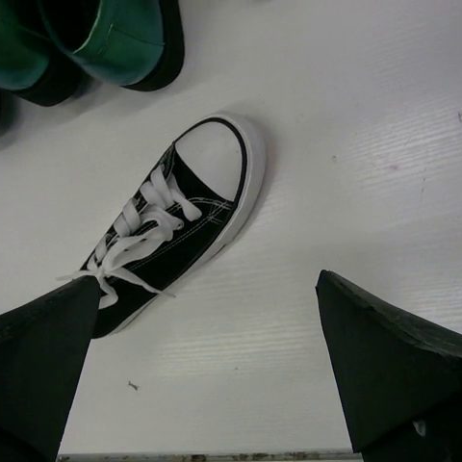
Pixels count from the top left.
Check whether the end effector's approach axis comes within 4.3 centimeters of the shelved black sneaker at [192, 206].
A: Yes B: No
B
Forward gap along the gripper's pointing direction between gripper tips and the shelved black sneaker at [192, 206]?
A: 23 centimeters B: 82 centimeters C: 12 centimeters D: 43 centimeters
C
